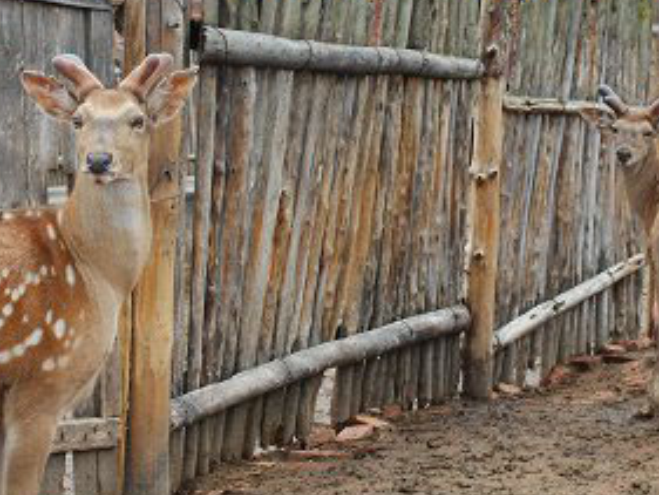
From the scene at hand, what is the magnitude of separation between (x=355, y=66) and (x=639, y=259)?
4.72 metres

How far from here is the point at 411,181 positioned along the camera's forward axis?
29.2ft

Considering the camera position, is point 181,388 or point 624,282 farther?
point 624,282

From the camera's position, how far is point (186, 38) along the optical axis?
6808 millimetres

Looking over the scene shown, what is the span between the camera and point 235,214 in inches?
290

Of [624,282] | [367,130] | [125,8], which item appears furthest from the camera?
[624,282]

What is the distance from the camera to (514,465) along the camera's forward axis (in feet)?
26.5

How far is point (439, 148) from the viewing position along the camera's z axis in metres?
9.24

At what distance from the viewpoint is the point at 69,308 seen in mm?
5566

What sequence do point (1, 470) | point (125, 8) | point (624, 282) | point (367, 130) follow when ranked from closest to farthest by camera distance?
point (1, 470) < point (125, 8) < point (367, 130) < point (624, 282)

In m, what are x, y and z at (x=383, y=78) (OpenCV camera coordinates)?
(0.27, -0.83, 8.44)

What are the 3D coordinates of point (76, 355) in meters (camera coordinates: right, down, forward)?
(-0.81, 0.35, 5.53)

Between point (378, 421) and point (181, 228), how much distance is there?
2.18m

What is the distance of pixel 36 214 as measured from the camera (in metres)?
5.78

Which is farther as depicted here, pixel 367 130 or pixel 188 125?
pixel 367 130

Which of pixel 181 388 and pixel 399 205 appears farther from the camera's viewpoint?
pixel 399 205

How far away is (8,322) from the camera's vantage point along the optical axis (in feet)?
17.6

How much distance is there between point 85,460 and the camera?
671cm

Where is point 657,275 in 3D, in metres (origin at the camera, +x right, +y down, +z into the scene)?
(1.73, 0.15, 9.08)

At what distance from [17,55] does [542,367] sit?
5342 mm

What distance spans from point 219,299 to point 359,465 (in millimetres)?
1176

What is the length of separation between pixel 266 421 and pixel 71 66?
2614 millimetres

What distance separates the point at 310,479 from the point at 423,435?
122 centimetres
